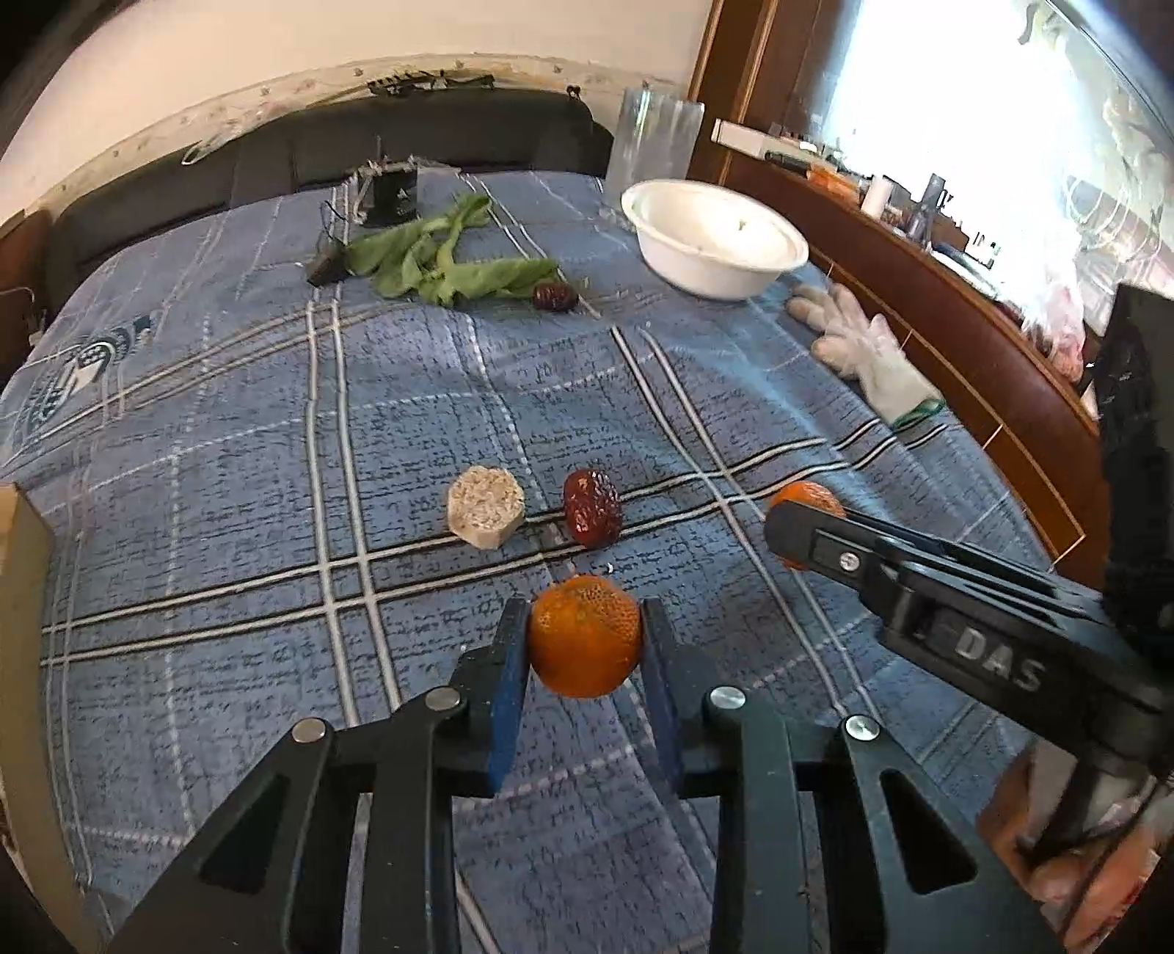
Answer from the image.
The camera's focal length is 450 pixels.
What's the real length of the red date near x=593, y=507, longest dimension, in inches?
close to 1.2in

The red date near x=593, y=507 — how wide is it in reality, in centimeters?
Somewhere near 2.1cm.

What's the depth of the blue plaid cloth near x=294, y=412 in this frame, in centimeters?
It's roughly 17.1cm from the lens.

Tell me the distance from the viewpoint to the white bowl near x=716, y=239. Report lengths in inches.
Maybe 13.4in.

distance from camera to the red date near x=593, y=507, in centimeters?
It's 15.8cm away.

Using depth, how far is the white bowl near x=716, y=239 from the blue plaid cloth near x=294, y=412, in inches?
I'd say 13.9in.

